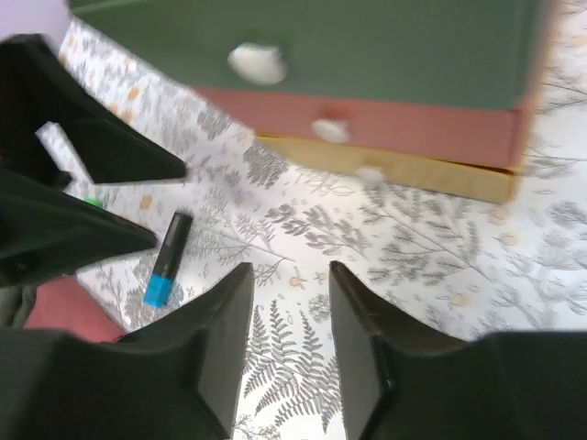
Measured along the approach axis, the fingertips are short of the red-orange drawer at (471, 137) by 0.05 m.
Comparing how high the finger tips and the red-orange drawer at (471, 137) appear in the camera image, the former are lower.
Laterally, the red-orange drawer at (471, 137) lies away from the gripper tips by 0.08 m right.
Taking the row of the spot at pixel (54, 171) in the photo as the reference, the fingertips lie below it.
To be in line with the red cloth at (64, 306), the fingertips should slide 0.29 m left.
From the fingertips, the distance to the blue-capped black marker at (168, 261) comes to 0.27 m.
